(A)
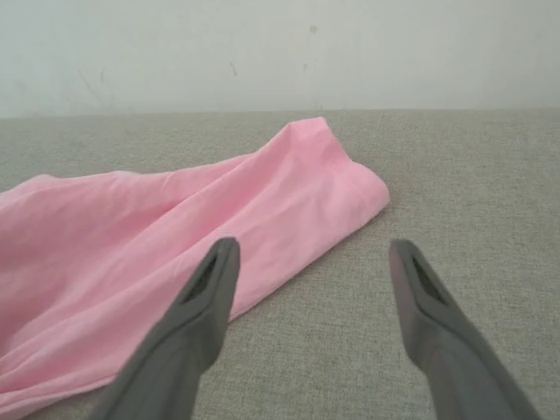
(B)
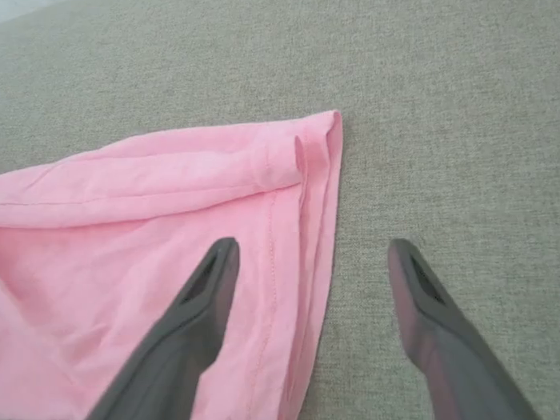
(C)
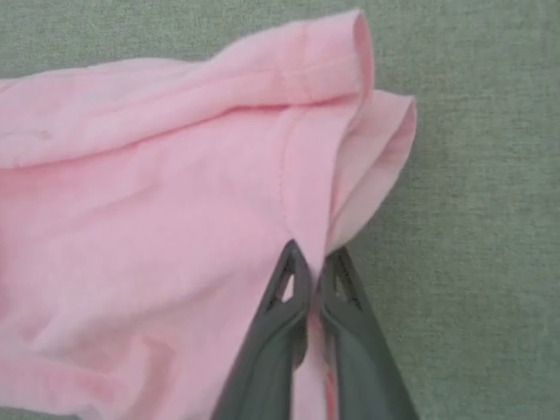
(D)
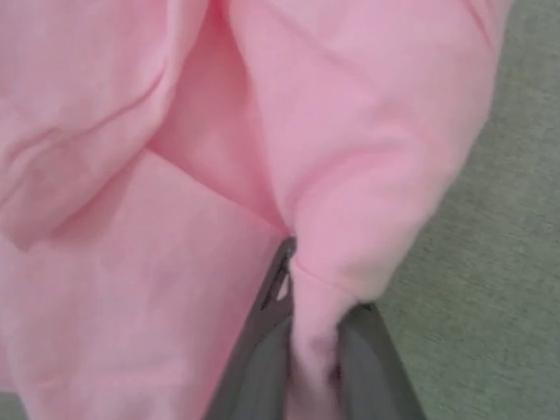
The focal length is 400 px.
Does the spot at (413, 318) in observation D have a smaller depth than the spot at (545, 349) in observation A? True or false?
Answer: true
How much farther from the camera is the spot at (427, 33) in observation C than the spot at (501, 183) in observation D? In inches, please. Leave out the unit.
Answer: 1.2
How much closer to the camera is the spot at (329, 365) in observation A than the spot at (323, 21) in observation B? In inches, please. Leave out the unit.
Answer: 2.3
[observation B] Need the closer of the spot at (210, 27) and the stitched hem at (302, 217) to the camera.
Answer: stitched hem at (302, 217)
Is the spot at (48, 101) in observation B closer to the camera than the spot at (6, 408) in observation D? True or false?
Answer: false
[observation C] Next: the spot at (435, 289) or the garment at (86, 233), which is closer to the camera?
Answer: spot at (435, 289)
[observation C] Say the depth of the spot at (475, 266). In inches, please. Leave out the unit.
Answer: 5.3
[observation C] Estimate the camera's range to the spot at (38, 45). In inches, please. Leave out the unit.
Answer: 8.1
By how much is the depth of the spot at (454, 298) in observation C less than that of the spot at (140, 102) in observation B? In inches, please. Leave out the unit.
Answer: 5.7
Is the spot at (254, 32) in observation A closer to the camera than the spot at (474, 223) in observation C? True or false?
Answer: false
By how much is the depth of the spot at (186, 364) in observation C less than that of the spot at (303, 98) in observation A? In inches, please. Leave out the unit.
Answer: 16.7
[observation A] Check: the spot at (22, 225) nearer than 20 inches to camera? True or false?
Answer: true
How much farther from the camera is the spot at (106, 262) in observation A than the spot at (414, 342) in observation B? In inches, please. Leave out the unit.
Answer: 7.2
